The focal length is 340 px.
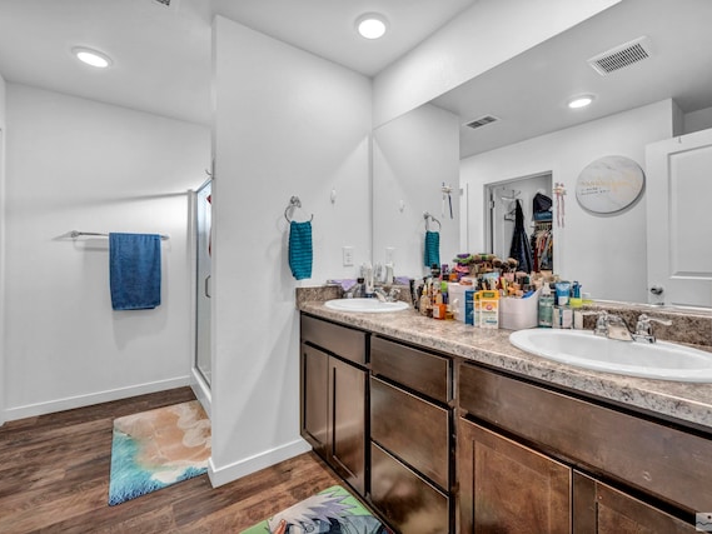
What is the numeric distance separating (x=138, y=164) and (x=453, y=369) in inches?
121

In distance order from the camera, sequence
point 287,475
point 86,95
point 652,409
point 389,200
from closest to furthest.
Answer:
point 652,409 < point 287,475 < point 389,200 < point 86,95

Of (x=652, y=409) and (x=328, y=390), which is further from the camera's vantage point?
(x=328, y=390)

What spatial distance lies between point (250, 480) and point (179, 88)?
266 cm

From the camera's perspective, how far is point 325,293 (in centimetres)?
212

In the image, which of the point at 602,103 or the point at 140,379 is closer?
the point at 602,103

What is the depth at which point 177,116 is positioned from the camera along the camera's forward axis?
9.98 feet

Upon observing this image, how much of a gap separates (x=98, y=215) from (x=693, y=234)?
3.62 meters

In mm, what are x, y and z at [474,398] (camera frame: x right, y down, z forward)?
(358, 394, 1000)

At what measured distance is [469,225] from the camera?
1.72m

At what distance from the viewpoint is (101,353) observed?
2.83 m

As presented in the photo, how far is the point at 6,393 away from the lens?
254 cm

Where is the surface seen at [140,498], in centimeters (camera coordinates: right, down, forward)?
(-104, 113, 170)

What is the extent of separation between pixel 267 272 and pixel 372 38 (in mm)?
1467

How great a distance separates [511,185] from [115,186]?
9.85ft

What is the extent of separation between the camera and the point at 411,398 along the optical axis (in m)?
1.22

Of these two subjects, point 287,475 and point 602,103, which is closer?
point 602,103

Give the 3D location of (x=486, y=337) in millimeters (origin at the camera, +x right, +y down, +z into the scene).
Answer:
(449, 241, 1143)

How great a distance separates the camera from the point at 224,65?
1.82m

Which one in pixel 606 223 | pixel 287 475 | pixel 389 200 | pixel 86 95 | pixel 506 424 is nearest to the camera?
pixel 506 424

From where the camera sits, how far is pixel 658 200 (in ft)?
3.65

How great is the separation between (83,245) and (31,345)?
80 centimetres

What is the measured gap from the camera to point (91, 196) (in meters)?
2.79
